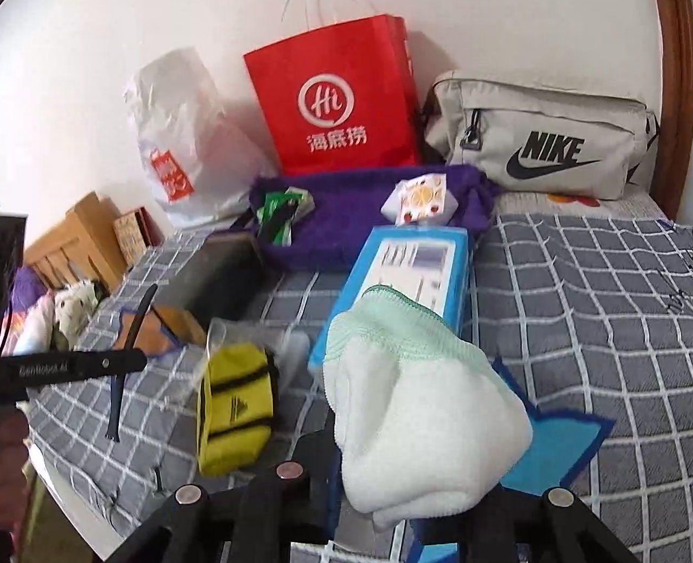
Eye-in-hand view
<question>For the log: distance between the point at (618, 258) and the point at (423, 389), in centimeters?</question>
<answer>36.7 centimeters</answer>
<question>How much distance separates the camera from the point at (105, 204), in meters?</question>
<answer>0.840 meters</answer>
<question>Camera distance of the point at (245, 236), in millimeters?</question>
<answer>363 millimeters</answer>
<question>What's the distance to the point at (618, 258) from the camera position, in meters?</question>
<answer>0.283 meters</answer>
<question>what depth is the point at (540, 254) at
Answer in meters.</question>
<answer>0.309 meters</answer>
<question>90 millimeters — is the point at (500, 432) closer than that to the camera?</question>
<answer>Yes</answer>
